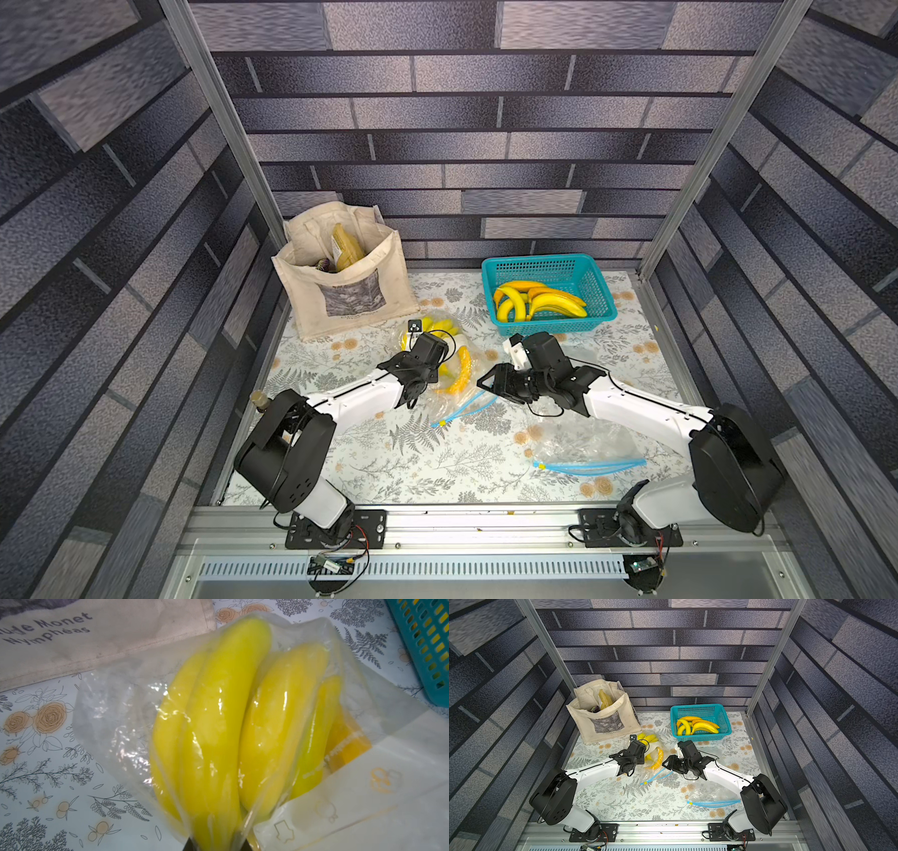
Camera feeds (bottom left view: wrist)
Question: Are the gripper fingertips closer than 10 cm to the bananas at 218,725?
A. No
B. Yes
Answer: B. Yes

